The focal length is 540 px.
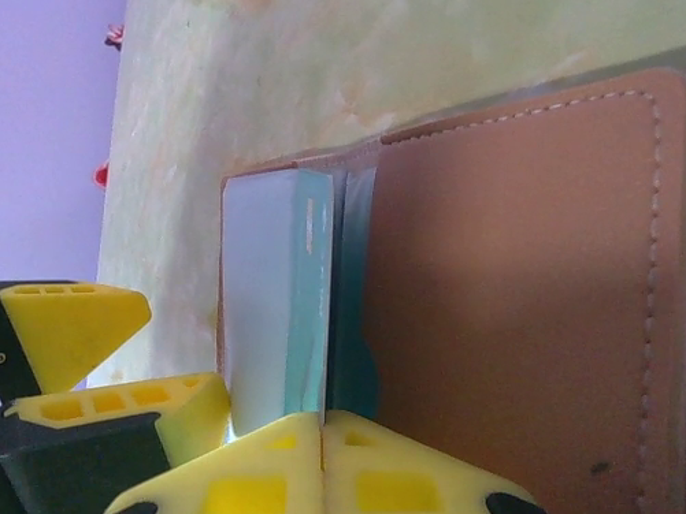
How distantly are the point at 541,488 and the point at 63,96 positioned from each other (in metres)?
0.679

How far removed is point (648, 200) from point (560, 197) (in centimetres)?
1.3

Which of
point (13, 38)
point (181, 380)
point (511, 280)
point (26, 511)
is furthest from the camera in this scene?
point (13, 38)

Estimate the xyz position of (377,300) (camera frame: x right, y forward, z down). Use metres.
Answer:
(0.007, 0.113, 0.009)

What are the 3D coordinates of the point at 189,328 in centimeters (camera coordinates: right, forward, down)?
(-7.1, 24.6, 3.3)

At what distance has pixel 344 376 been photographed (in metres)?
0.121

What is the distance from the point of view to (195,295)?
0.244 metres

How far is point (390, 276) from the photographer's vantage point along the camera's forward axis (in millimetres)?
110

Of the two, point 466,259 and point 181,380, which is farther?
point 181,380

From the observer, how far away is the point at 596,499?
0.074m

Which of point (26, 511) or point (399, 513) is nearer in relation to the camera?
point (399, 513)

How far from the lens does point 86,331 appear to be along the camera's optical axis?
239 mm

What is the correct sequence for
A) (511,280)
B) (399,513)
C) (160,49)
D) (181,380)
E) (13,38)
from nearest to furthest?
(399,513) → (511,280) → (181,380) → (160,49) → (13,38)

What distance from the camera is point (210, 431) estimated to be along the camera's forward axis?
0.522ft

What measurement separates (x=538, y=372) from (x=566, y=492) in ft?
0.054

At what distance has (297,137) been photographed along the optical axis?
164 mm

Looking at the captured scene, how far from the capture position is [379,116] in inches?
4.99

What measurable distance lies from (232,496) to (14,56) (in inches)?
26.60

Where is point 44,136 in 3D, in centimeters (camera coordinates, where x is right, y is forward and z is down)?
(-35.2, 59.8, -14.3)

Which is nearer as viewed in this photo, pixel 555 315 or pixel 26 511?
pixel 555 315

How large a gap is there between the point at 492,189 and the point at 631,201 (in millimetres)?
23

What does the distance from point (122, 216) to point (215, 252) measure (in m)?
0.267

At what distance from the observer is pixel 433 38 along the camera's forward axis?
112 mm
